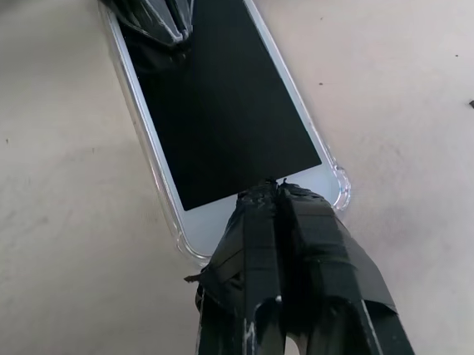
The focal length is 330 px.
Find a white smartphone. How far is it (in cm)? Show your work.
Position in the image: (224, 90)
Endpoints: (140, 140), (292, 79)
Apparent size = √((292 - 140)² + (140 - 79)²) = 164 px
Actual size ≈ 6.2 cm
Distance = focal length · actual size / apparent size = 330 · 6.2 / 164 = 12.5 cm
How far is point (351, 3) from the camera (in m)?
0.145
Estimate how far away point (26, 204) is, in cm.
10.3
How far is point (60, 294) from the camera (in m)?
0.096
